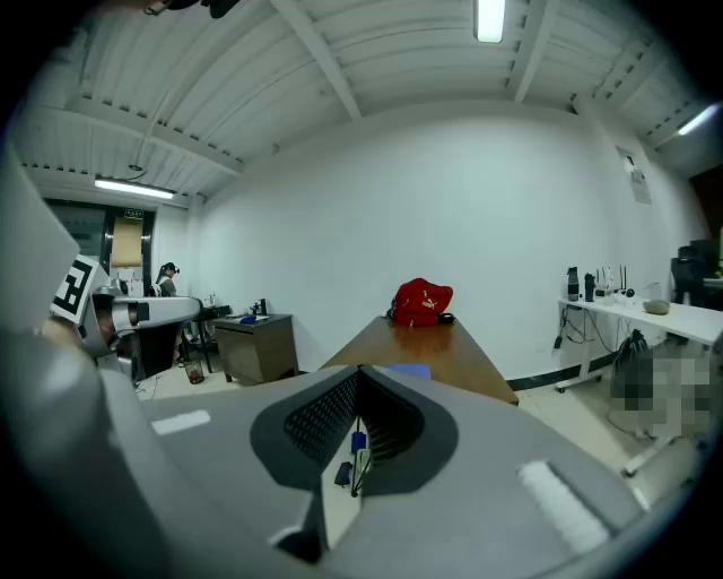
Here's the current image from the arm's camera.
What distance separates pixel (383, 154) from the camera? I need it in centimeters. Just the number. 126.9
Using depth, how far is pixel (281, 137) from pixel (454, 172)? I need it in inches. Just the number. 77.2
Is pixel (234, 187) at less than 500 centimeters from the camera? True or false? true
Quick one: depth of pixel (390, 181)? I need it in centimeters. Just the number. 126.9
